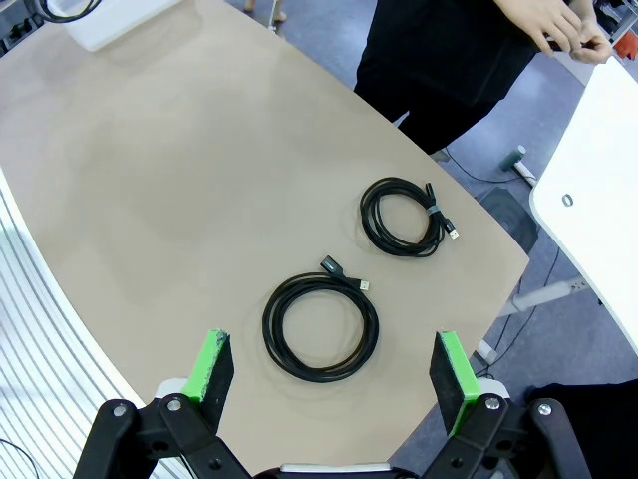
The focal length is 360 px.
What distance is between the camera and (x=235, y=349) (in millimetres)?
460

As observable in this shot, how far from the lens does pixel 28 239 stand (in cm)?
58.5

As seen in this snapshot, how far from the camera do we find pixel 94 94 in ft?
1.801

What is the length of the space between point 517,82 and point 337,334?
2.467m

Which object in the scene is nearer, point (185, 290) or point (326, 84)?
point (185, 290)

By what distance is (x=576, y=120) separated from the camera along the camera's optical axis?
74.9 centimetres

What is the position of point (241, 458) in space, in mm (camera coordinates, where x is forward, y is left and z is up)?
(416, 105, -282)

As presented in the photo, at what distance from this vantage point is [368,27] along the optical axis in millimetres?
1993

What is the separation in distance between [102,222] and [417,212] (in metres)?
0.500

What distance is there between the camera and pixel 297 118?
588mm

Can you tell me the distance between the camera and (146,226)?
1.613 ft

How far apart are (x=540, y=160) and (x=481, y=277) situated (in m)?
1.791

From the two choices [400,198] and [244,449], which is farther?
[400,198]

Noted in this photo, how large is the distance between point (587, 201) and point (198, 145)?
820 mm

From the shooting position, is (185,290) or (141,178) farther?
(141,178)

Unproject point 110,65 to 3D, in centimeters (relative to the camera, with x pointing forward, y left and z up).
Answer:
(57.4, 42.6, 37.0)

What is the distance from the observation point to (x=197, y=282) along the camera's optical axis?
479mm
